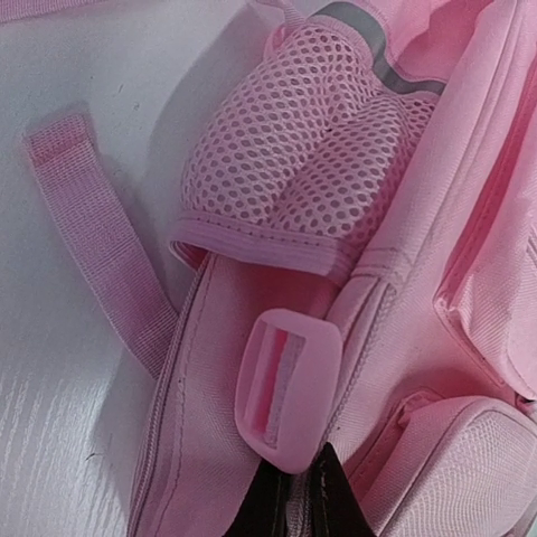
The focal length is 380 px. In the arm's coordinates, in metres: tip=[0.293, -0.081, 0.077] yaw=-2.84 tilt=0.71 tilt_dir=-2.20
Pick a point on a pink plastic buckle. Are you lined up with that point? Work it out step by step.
Pink plastic buckle: pixel (285, 380)
Where the gripper would land if lowered straight down: (201, 370)
Error right in the picture: about -0.012 m (as if seen from straight overhead; perspective puts the point's pixel right of the landing spot)
Error up in the picture: about 0.027 m (as if seen from straight overhead; perspective puts the point's pixel below the landing spot)
Picture right, in the arm's axes = (cos(yaw), sin(yaw)) = (cos(-2.84), sin(-2.84)) = (-0.955, -0.297)
Picture up, in the arm's axes = (-sin(yaw), cos(yaw)) = (0.297, -0.955)
Move = error right * picture right + error up * picture up = -0.012 * (-0.955, -0.297) + 0.027 * (0.297, -0.955) = (0.019, -0.022) m
Goal = tip + move = (0.293, -0.081) + (0.019, -0.022) = (0.312, -0.103) m
Length of the move = sqrt(0.019^2 + (-0.022)^2) = 0.029 m
Lined up (within 0.02 m)? 0.029 >= 0.02, so no
